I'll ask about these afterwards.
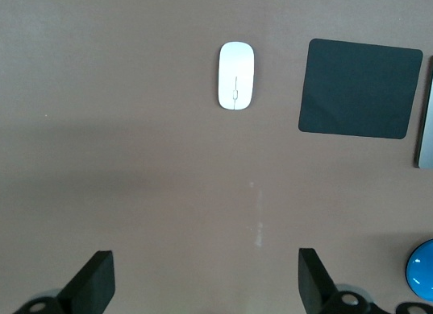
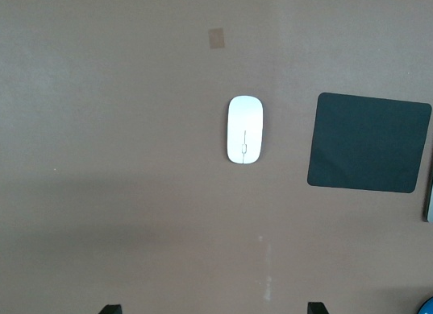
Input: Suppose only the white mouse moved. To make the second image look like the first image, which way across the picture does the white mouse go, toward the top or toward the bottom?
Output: toward the top
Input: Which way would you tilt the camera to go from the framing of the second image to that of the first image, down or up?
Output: down
